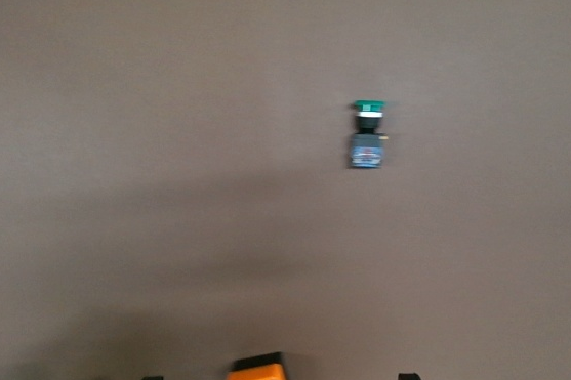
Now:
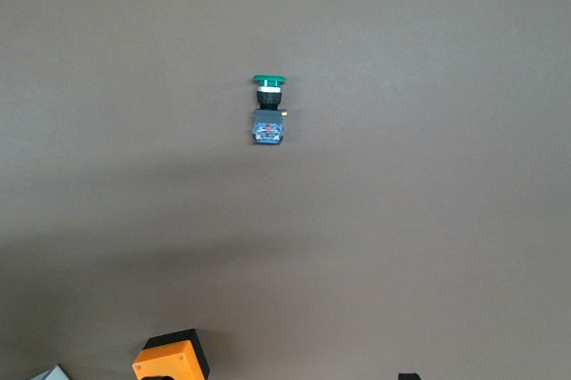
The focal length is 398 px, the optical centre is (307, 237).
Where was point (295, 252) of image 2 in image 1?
[387, 276]
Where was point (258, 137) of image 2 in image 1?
[357, 161]
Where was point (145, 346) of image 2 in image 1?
[233, 368]
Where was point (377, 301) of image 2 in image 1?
[470, 327]
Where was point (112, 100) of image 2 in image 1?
[215, 127]
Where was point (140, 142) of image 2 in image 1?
[240, 167]
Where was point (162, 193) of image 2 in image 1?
[258, 215]
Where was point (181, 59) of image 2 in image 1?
[284, 87]
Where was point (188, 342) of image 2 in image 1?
[276, 365]
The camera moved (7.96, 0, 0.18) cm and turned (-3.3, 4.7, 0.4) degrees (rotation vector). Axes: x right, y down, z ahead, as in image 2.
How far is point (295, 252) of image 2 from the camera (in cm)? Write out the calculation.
Same point in image 1: (387, 276)
Lens distortion: small
Without the rotation = (387, 276) rotated by (3.3, -4.7, -0.4) degrees = (353, 252)
Disparity in x = 353 − 295 = 58 px
Pixels from centre = 353 − 307 = 46 px
Depth = (focal length × move right − pixels from centre × move ahead) / disparity = (398 × 7.96 − 46 × 0.18) / 58 = (3168.08 − 8.28) / 58 = 3159.8 / 58 = 54.5 cm
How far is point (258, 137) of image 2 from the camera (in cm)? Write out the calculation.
Same point in image 1: (357, 161)
Lens distortion: small
Without the rotation = (357, 161) rotated by (3.3, -4.7, -0.4) degrees = (324, 137)
Disparity in x = 324 − 258 = 66 px
Pixels from centre = 324 − 307 = 17 px
Depth = (focal length × move right − pixels from centre × move ahead) / disparity = (398 × 7.96 − 17 × 0.18) / 66 = (3168.08 − 3.06) / 66 = 3165.02 / 66 = 48.0 cm
